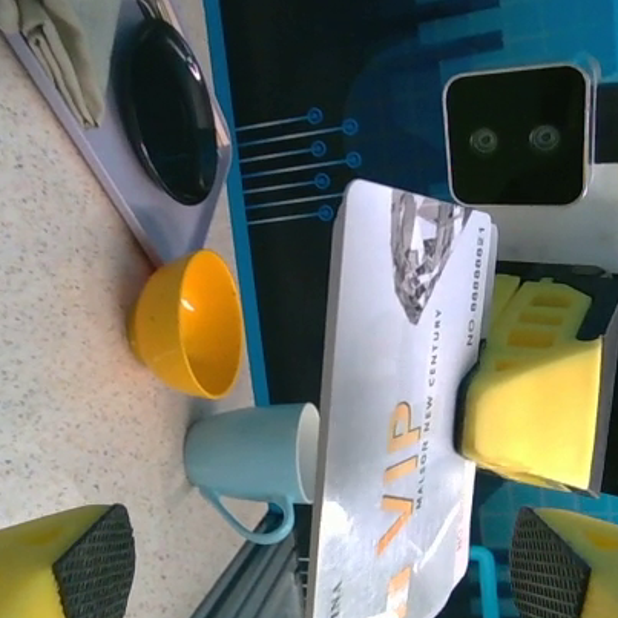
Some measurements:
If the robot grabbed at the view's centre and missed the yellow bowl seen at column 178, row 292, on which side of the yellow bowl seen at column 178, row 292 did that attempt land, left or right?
right
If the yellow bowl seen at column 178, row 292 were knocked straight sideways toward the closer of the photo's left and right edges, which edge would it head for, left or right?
left
